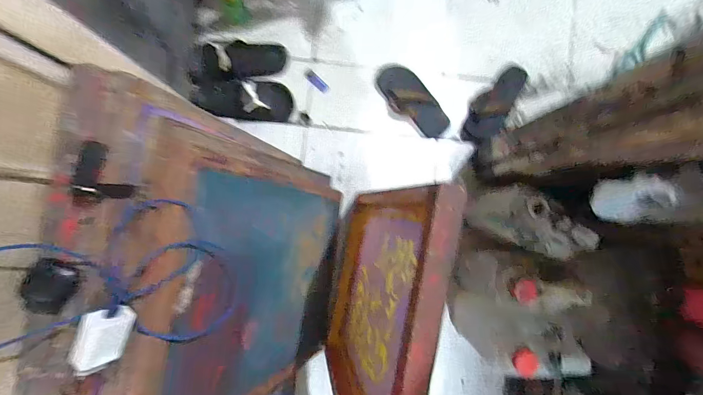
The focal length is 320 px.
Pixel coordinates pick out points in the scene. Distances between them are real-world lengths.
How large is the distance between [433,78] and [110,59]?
31.96 inches

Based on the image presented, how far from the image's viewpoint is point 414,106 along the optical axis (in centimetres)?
97.5

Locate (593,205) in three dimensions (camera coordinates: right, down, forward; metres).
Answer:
(0.470, 0.015, 0.628)

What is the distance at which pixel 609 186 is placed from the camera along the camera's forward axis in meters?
0.598

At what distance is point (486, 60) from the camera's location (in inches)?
40.19

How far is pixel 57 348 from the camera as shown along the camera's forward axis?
1.308 ft

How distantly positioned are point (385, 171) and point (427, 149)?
146 mm

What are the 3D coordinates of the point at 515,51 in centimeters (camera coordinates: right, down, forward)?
(54.0, -48.2, 106.4)

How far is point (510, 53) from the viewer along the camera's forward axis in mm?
1062

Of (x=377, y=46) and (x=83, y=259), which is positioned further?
(x=377, y=46)

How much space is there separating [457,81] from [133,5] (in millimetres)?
855

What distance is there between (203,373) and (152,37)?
0.763m

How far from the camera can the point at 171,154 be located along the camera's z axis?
1.463ft

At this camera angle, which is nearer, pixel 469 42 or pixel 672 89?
pixel 672 89

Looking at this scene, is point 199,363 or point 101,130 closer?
point 101,130

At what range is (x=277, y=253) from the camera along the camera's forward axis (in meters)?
0.687

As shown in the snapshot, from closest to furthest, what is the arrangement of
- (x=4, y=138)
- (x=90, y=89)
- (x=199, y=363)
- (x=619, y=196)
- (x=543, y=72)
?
(x=4, y=138), (x=90, y=89), (x=199, y=363), (x=619, y=196), (x=543, y=72)

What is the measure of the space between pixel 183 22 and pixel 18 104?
638mm

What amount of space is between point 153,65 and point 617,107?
972 mm

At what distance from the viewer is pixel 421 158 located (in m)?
1.003

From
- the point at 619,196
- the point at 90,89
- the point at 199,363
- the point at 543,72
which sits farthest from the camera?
the point at 543,72

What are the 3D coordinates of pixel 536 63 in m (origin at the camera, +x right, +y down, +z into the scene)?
(0.596, -0.432, 1.041)

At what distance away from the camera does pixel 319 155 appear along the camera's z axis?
0.968 meters
